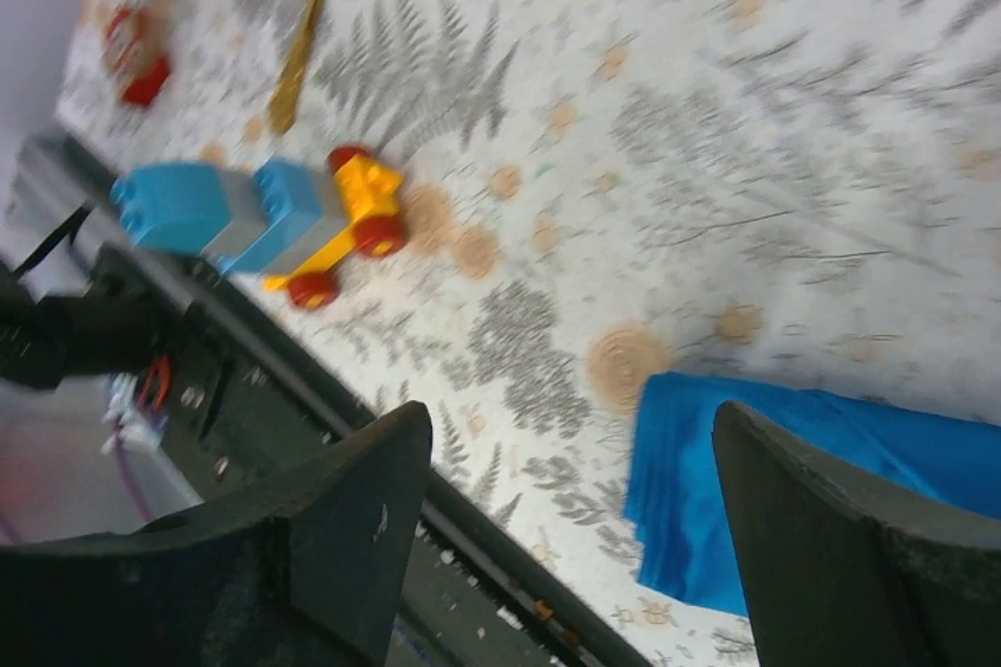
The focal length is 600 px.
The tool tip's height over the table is 12.3 centimetres.
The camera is 25.4 centimetres above the table.
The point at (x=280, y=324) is 0.0 centimetres above the table.
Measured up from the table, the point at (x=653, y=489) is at 2.1 centimetres.
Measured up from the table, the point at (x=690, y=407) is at 2.2 centimetres.
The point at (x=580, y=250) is 0.0 centimetres above the table.
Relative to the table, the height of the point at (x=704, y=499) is 1.8 centimetres.
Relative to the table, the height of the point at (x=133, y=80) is 1.7 centimetres.
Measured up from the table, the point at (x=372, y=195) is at 2.6 centimetres.
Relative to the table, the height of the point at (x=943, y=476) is 2.1 centimetres.
